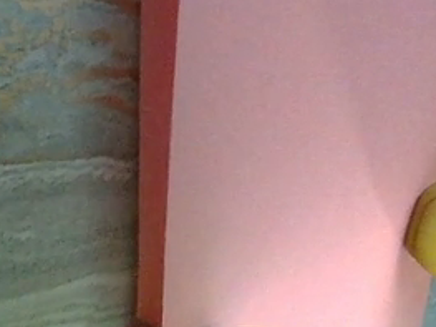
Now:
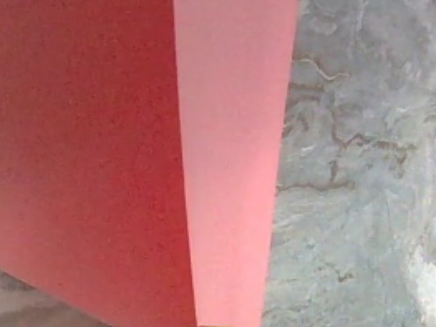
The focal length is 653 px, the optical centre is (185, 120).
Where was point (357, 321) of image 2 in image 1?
out of view
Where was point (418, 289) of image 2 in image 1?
out of view
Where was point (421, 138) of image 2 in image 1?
out of view
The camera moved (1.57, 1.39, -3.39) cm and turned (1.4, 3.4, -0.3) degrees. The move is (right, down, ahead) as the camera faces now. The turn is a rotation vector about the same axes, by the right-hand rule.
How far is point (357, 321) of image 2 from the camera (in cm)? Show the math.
Match in image 1: out of view, so can't triangulate
Depth ≈ 26.2 cm
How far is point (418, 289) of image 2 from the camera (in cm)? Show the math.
Match in image 1: out of view, so can't triangulate
Depth ≈ 30.8 cm
